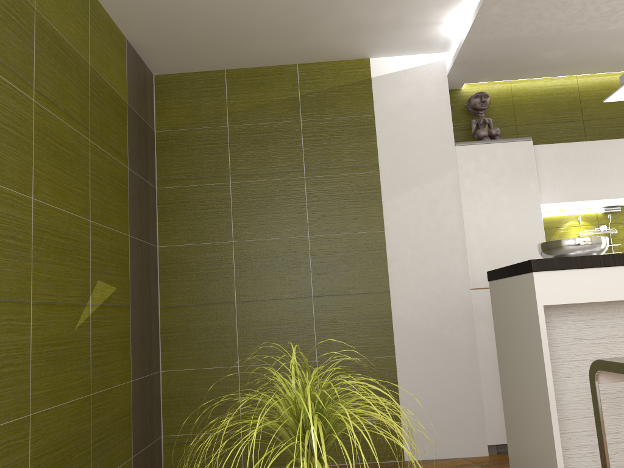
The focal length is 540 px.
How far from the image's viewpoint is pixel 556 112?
13.9ft

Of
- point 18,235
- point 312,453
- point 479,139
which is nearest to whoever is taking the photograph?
point 312,453

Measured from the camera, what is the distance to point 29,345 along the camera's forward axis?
2.07 m

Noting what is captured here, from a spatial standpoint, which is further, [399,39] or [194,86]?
[194,86]

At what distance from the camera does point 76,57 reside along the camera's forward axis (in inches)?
105

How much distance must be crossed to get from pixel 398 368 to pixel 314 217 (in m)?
1.15

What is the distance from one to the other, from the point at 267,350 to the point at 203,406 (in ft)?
1.83

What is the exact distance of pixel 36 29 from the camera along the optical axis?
2.29m

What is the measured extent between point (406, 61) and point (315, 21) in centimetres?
84

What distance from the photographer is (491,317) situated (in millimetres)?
3579

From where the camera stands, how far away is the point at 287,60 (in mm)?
3827

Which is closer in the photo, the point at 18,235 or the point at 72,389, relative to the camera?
the point at 18,235

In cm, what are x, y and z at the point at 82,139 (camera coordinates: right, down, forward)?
(-113, -46, 266)

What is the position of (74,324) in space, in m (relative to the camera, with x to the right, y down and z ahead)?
(-1.07, 0.41, 2.44)

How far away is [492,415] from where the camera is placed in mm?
3489

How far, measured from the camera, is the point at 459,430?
11.4 feet

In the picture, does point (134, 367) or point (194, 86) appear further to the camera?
point (194, 86)

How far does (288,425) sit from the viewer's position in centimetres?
121

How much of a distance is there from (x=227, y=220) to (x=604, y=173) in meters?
2.68

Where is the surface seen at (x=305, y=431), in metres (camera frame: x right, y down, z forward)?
(-0.01, 0.46, 1.26)

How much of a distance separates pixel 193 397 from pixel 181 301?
0.64 meters

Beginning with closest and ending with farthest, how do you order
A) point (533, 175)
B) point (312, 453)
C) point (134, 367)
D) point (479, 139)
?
1. point (312, 453)
2. point (134, 367)
3. point (533, 175)
4. point (479, 139)

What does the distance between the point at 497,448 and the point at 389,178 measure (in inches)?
75.5
